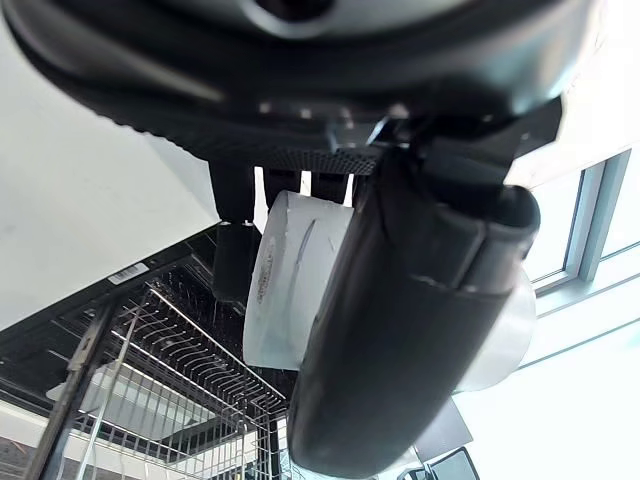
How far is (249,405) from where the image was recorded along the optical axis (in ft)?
2.324

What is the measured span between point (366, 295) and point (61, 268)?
0.516 metres

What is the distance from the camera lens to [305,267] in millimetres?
99

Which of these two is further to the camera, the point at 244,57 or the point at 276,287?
the point at 276,287

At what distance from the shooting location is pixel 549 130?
0.171ft

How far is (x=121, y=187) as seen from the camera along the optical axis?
355mm

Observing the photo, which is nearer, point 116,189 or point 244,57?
point 244,57

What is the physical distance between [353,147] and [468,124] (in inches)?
0.78

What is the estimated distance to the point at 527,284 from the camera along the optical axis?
0.127 m

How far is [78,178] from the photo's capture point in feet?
1.115

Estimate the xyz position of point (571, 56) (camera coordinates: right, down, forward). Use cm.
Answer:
(3.3, -2.7, 4.1)

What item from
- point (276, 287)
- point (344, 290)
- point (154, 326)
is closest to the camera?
point (344, 290)

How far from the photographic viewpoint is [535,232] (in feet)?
0.171

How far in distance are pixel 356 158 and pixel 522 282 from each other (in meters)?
0.099

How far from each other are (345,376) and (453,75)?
2.28 inches

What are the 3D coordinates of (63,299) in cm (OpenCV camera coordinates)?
(-39.6, 7.1, 44.3)

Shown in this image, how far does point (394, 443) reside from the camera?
0.241ft
